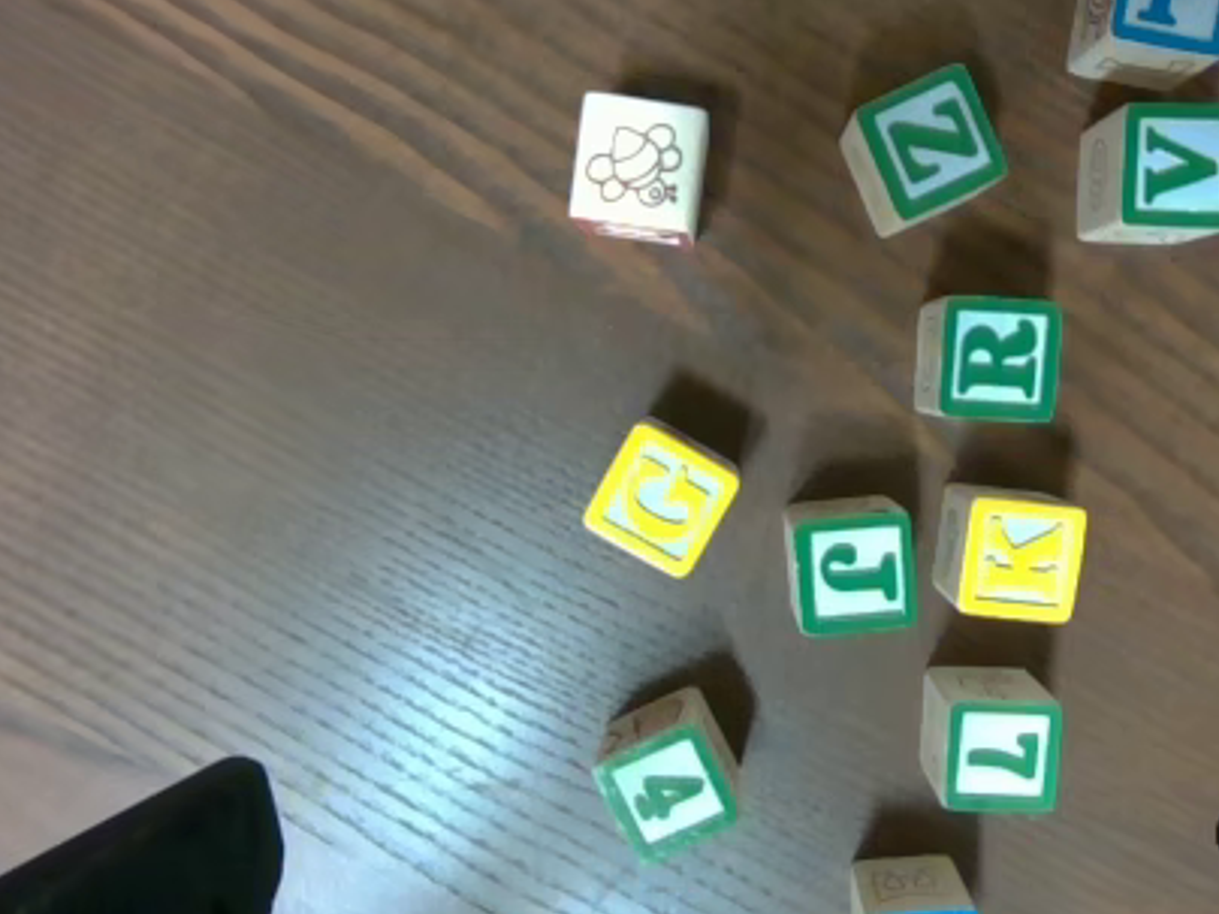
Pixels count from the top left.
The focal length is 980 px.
- the pale picture cube at <647, 137> camera range: 9.3 inches
- depth to the yellow cube at <665, 496>: 9.7 inches
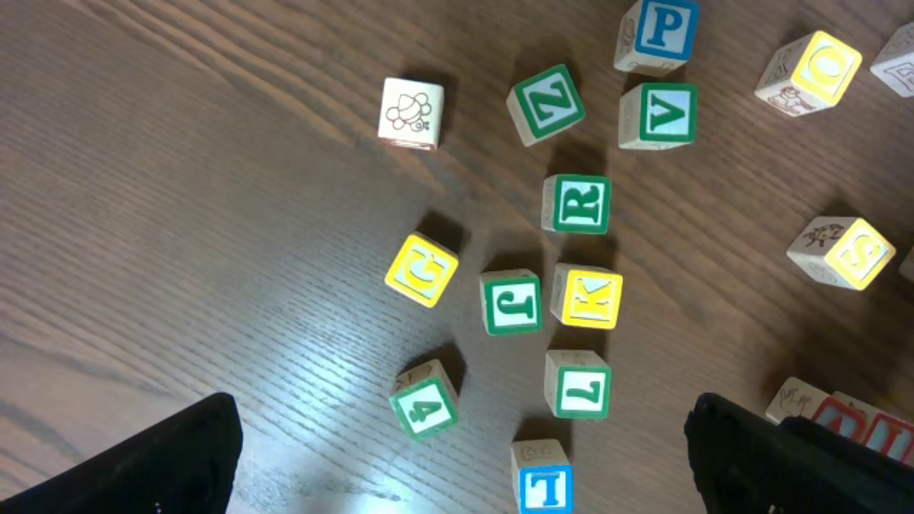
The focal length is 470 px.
- the yellow cube at <423, 266> camera range: 9.7 inches
- depth to the pale picture cube at <839, 250>: 9.8 inches
